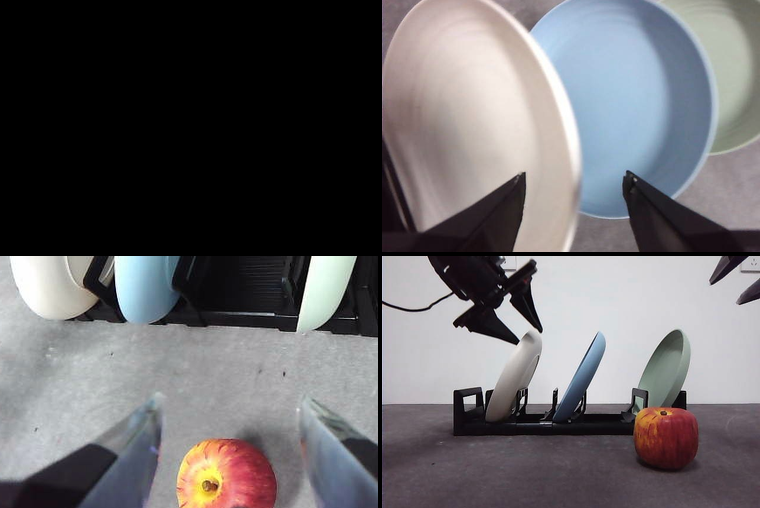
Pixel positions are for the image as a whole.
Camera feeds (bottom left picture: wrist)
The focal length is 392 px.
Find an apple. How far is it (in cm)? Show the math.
Location: (226, 481)
Opposite edges: (176, 493), (272, 471)
Size in the image = √((272 - 176)² + (493 - 471)²) = 98 px
Actual size ≈ 7.2 cm
Depth = focal length · actual size / size in the image = 392 · 7.2 / 98 = 28.8 cm
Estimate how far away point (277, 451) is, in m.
0.332
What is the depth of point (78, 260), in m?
0.418
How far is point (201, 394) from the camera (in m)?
0.388
